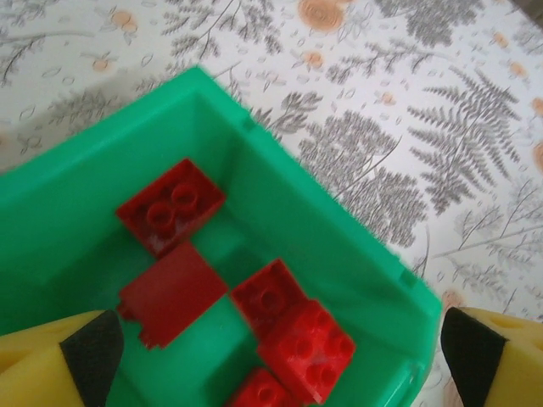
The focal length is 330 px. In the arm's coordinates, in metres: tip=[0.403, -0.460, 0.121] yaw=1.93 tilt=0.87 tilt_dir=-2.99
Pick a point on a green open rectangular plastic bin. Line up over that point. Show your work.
Green open rectangular plastic bin: pixel (340, 254)
Where the gripper would land: (238, 332)
Gap right in the image ≈ 0.035 m
Gap up in the image ≈ 0.030 m
Image right, in the arm's axes = (cos(yaw), sin(yaw)) = (cos(1.93), sin(1.93)) = (-0.352, 0.936)
Image up, in the arm's axes = (-sin(yaw), cos(yaw)) = (-0.936, -0.352)
Move = gap right × image right + gap up × image up = 0.035 × (-0.352, 0.936) + 0.030 × (-0.936, -0.352) = (-0.040, 0.022) m
Goal = tip + move = (0.403, -0.460) + (-0.040, 0.022) = (0.363, -0.438) m
Length of the move = √((-0.040)² + 0.022²) = 0.046 m
Lined up before the move (within 0.02 m)? 0.046 ≥ 0.02, so no
